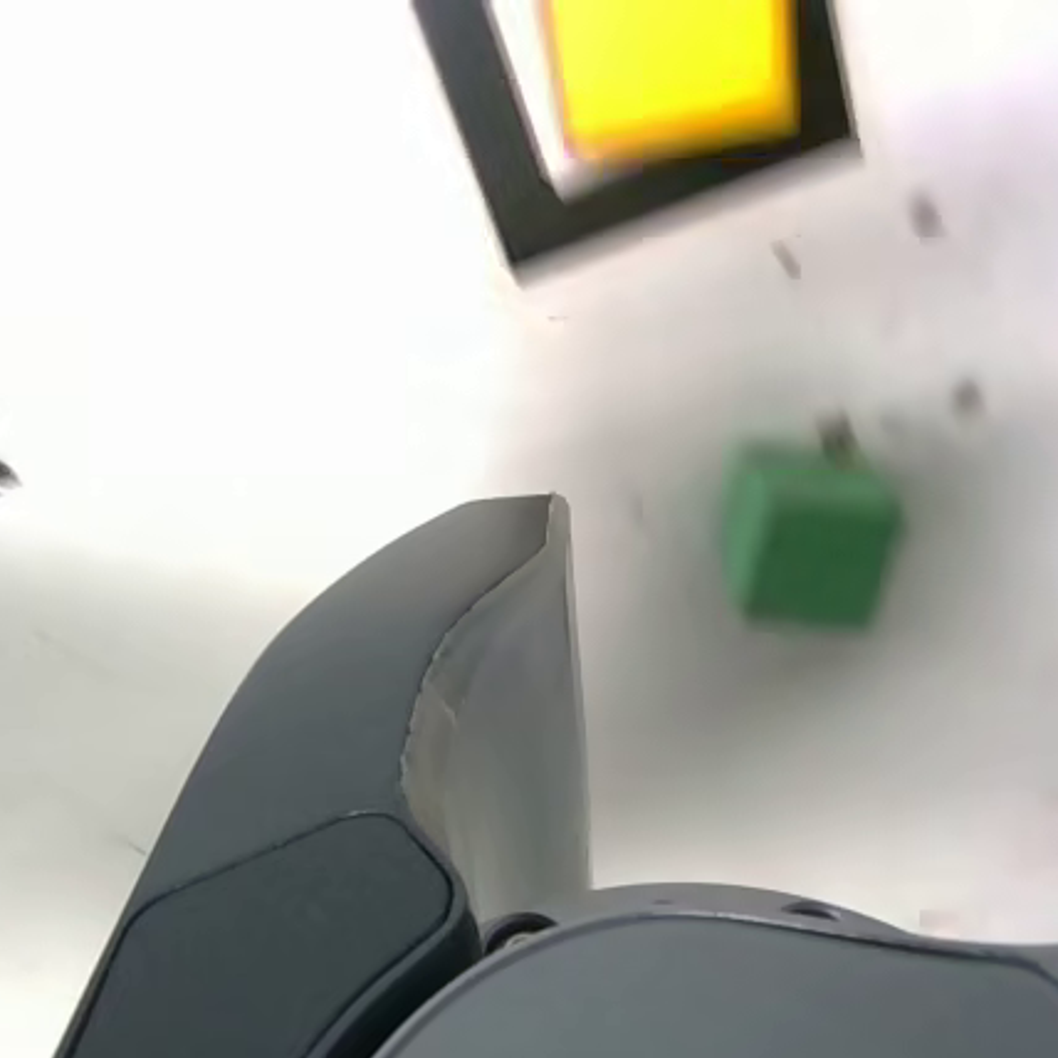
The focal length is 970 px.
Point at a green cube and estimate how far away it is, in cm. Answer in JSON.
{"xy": [814, 520], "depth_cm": 25.9}
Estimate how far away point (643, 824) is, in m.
0.367
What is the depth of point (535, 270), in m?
0.265
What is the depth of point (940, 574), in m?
0.319
